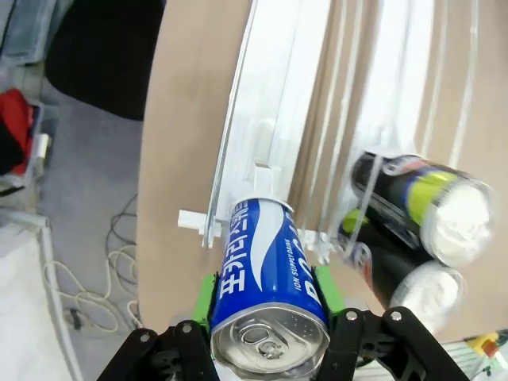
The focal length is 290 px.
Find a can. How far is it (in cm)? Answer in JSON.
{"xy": [268, 317], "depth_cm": 10.0}
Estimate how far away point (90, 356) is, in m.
1.41
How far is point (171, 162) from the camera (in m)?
0.27
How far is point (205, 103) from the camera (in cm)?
25.3
